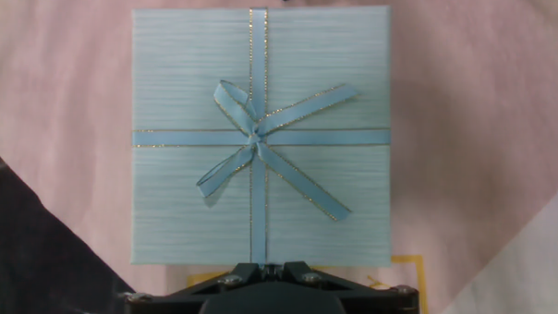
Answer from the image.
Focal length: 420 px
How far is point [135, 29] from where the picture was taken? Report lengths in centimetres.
Estimated at 24.6 centimetres.
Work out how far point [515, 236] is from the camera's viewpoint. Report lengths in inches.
12.3 inches, roughly.
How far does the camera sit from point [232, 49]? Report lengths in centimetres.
Roughly 24.3 centimetres from the viewpoint.
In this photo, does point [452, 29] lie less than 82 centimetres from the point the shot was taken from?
Yep.
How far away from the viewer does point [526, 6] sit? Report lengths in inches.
13.7 inches, roughly.
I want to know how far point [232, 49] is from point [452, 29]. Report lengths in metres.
Roughly 0.205 metres.
